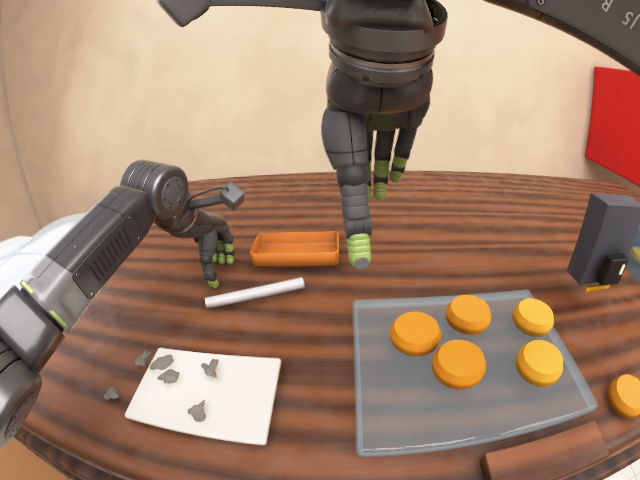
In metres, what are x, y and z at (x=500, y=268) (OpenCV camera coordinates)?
(0.335, 0.053, 0.509)

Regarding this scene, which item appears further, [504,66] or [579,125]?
[579,125]

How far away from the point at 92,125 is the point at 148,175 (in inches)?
66.48

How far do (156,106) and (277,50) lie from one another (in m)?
0.694

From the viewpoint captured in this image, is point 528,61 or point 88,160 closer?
point 528,61

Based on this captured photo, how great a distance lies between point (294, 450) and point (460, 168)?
152.0 centimetres

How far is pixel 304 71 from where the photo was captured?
127.8 centimetres

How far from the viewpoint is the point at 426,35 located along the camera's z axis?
0.114 metres

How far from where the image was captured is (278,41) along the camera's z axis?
1.210 meters

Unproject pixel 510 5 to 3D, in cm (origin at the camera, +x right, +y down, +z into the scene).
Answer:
(8.2, -10.1, 8.9)

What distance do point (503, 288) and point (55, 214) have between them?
2620 mm

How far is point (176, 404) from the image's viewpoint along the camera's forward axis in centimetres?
30.0

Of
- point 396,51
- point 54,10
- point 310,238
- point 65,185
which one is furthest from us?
point 65,185

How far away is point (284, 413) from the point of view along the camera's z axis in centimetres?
30.5

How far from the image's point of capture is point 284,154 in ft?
4.861

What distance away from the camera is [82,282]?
24.3 cm

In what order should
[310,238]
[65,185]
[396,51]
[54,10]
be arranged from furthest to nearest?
[65,185] → [54,10] → [310,238] → [396,51]

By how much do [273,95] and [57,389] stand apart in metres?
1.381

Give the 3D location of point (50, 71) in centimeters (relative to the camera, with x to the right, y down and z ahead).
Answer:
(-168.7, -105.5, 121.9)

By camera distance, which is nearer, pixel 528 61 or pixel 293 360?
pixel 293 360

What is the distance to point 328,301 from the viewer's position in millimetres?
472

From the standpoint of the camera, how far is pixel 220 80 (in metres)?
1.306

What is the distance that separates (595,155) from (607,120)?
0.733ft
